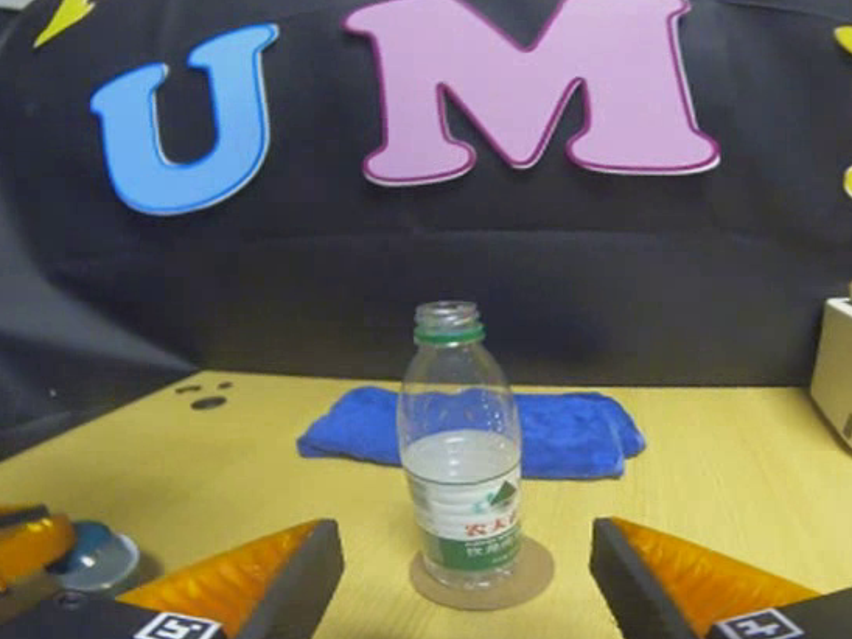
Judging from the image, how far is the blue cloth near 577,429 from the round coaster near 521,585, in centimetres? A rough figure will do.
Straight line: 24cm.
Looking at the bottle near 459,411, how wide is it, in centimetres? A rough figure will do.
roughly 6cm
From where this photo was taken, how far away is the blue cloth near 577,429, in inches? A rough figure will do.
Maybe 20in.
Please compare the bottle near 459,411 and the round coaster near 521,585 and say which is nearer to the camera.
That would be the bottle.
